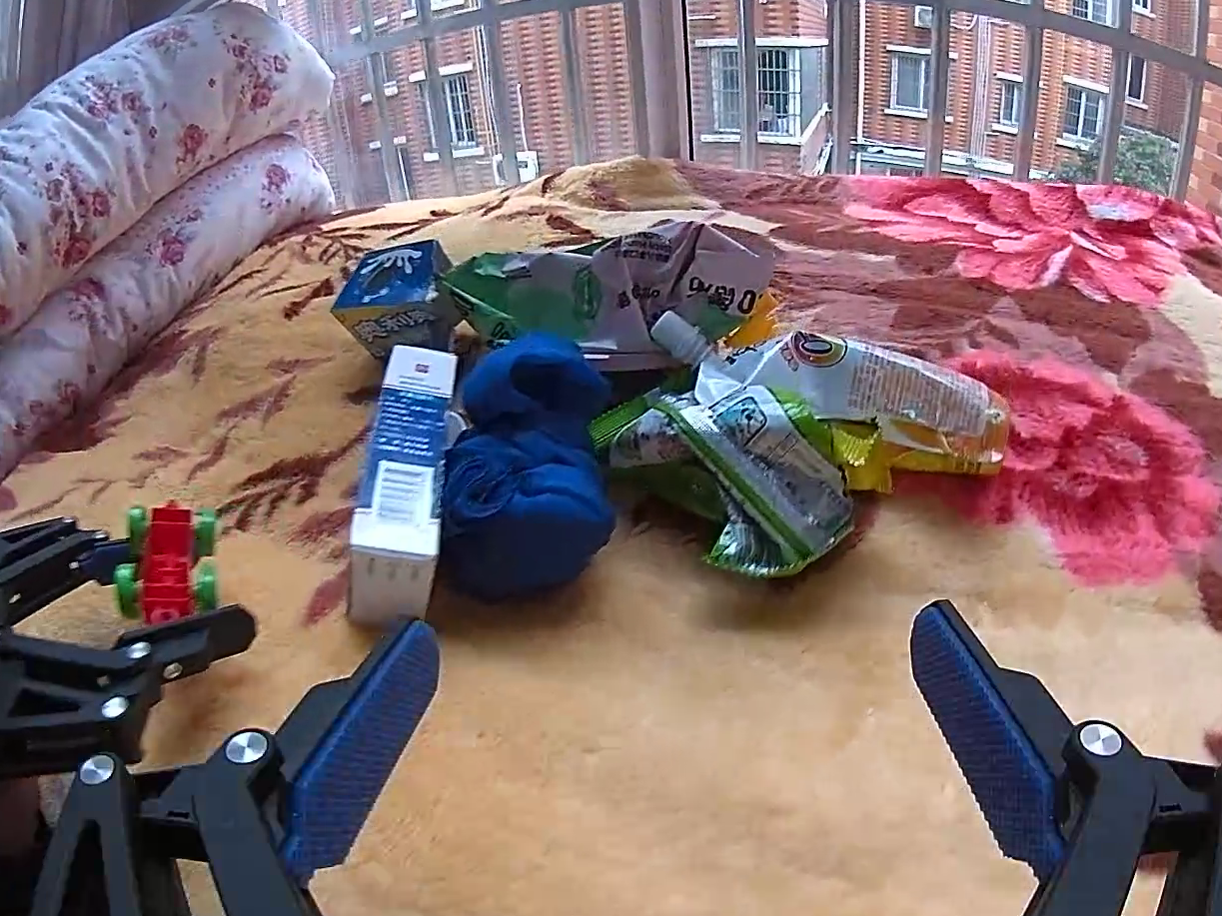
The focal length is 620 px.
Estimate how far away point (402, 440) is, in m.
0.215
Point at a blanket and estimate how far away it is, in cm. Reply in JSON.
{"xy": [677, 808], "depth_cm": 14.8}
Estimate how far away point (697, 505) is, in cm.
25.4
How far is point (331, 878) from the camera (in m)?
0.118
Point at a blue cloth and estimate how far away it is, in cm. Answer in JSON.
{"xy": [528, 511], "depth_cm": 20.2}
